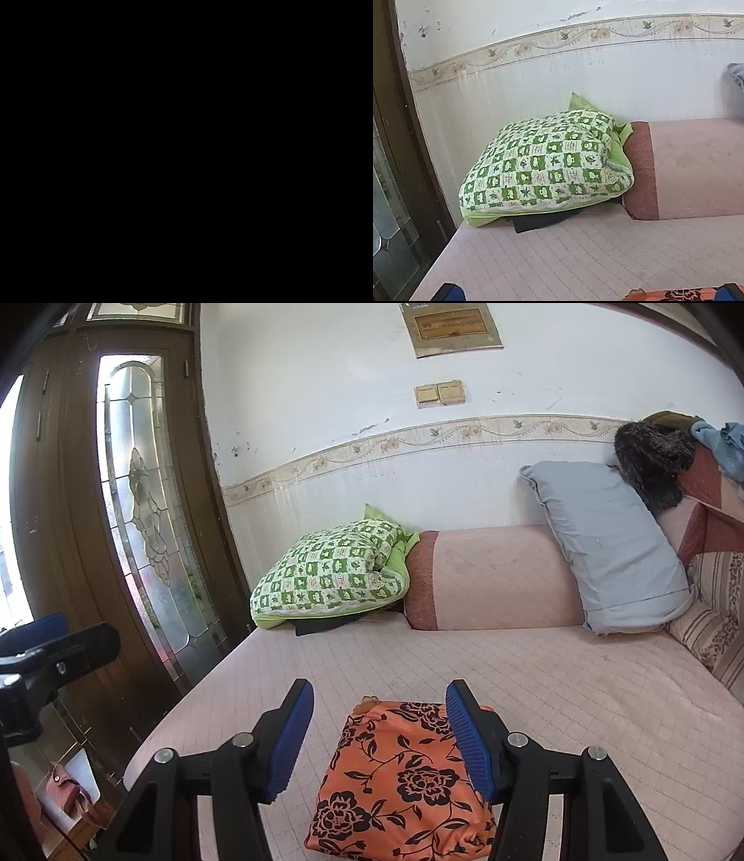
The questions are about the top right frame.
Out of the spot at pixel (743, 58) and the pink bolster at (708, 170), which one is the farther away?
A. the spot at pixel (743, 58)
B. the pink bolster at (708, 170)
A. the spot at pixel (743, 58)

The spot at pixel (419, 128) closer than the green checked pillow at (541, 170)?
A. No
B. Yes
A. No

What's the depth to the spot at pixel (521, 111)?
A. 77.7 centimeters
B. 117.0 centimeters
B. 117.0 centimeters

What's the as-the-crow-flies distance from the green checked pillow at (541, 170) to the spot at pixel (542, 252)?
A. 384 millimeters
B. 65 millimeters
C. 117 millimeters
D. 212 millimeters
D. 212 millimeters

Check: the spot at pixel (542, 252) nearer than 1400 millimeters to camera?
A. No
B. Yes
B. Yes

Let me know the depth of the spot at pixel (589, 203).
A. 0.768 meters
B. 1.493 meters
A. 0.768 meters

